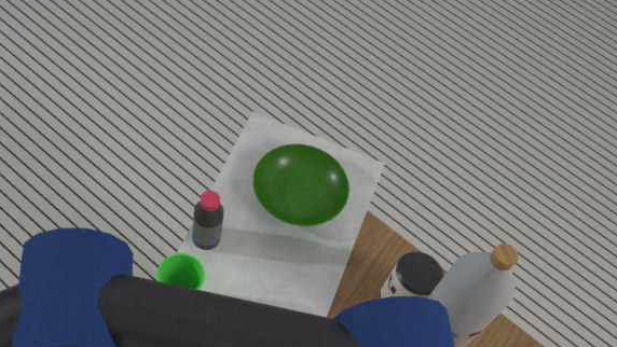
Could you estimate how far the can located at (413, 276) is from the camera? Reply in plain English.
=> From where the picture was taken, the can located at (413, 276) is about 1.105 metres away.
Is the bottle located at (477, 291) nearer than 0.4 metres to the camera or not? (Y/N)
=> N
Depth comparison between the bowl located at (301, 184) and the surface at (90, 135): which is farther? Reply in plain English.
=> Of the bowl located at (301, 184) and the surface at (90, 135), the one sitting further away is the surface at (90, 135).
From the camera, how far is the surface at (200, 180)? Reply in plain English.
=> The surface at (200, 180) sits 2.212 metres from the camera.
What's the camera's distance to the surface at (450, 255)? Reply in plain English.
=> The camera is separated from the surface at (450, 255) by 2.215 metres.
is the surface at (355, 243) more distant from the lens than the surface at (493, 269)
(Y/N)
=> Y
